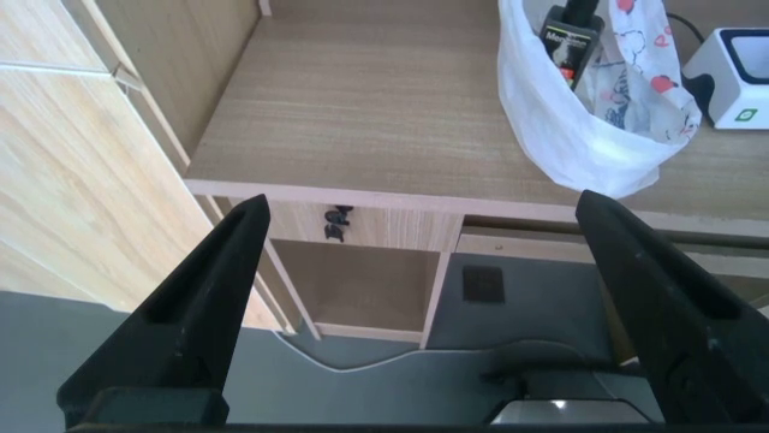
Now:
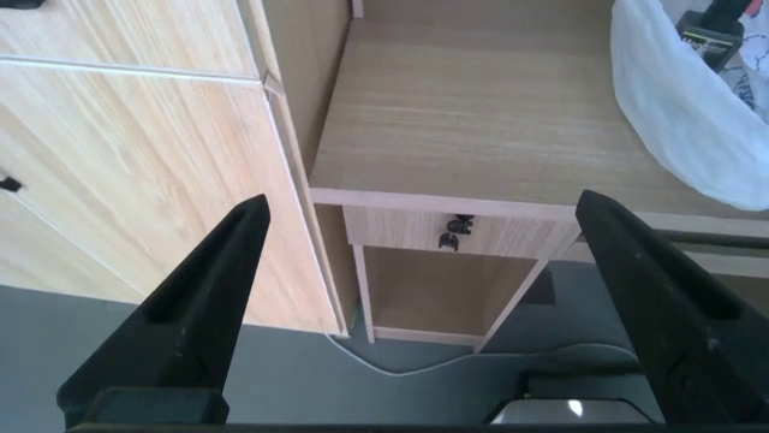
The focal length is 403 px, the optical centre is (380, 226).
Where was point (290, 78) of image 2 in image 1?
[158, 73]
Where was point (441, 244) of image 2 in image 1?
[328, 236]
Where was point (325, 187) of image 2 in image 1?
[197, 178]
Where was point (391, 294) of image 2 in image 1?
[333, 290]
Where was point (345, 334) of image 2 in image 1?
[291, 331]
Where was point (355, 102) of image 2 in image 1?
[245, 97]
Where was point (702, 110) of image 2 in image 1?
[546, 100]
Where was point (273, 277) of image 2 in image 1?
hidden
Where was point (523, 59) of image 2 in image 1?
[419, 55]
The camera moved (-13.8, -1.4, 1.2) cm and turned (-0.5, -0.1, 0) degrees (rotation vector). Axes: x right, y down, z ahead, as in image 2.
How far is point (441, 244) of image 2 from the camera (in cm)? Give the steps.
Same point in image 1: (328, 236)
Lens distortion: small
Corrected for the turn = (328, 236) rotated by (0.5, 0.1, 0) degrees = (329, 232)
Disparity in x = 329 - 441 = -112 px
Pixels from centre = 329 - 380 = -51 px
Depth = (focal length · move right - pixels from centre · move ahead) / disparity = (403 · (-13.8) - (-51) · 1.2) / (-112) = (-5561.4 - (-61.2)) / (-112) = -5500.2 / (-112) = 49.1 cm
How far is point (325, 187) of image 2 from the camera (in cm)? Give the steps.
Same point in image 1: (197, 178)
Lens distortion: small
Corrected for the turn = (197, 178) rotated by (0.5, 0.1, 0) degrees = (198, 174)
Disparity in x = 198 - 325 = -127 px
Pixels from centre = 198 - 380 = -182 px
Depth = (focal length · move right - pixels from centre · move ahead) / disparity = (403 · (-13.8) - (-182) · 1.2) / (-127) = (-5561.4 - (-218.4)) / (-127) = -5343 / (-127) = 42.1 cm
